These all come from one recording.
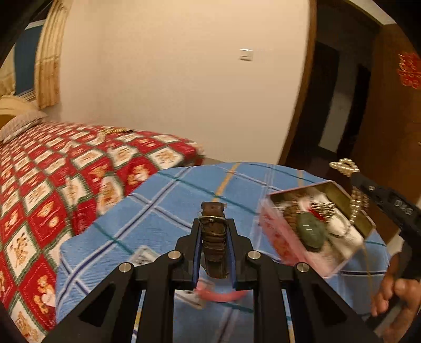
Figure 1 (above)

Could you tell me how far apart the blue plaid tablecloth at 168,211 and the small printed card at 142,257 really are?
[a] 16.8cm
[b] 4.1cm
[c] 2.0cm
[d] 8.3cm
[d] 8.3cm
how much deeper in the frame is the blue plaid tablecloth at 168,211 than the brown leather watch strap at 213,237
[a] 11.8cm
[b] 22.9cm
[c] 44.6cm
[a] 11.8cm
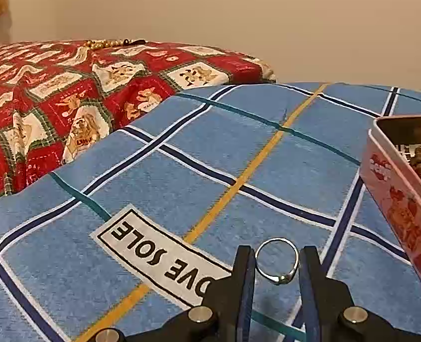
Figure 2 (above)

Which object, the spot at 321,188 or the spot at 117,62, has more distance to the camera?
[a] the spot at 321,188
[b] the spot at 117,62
[b] the spot at 117,62
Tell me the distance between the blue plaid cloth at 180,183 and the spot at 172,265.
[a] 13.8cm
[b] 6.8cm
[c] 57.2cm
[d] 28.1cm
[b] 6.8cm
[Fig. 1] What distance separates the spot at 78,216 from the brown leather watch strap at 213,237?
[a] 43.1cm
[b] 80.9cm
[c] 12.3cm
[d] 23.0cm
[d] 23.0cm
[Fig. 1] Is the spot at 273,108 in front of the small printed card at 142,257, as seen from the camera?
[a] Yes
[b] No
[b] No
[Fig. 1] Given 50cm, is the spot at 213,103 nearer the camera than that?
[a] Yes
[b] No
[b] No
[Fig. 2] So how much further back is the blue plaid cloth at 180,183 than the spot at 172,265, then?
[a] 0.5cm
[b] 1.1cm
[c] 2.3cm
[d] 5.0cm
[d] 5.0cm
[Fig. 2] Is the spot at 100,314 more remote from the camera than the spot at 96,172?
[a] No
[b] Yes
[a] No
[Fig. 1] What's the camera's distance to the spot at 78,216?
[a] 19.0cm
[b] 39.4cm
[a] 19.0cm
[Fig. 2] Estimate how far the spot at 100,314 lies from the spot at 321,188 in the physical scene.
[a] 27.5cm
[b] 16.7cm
[b] 16.7cm
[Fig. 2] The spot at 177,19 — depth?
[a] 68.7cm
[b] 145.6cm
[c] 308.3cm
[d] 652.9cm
[b] 145.6cm
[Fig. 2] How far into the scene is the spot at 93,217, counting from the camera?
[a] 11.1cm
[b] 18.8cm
[b] 18.8cm
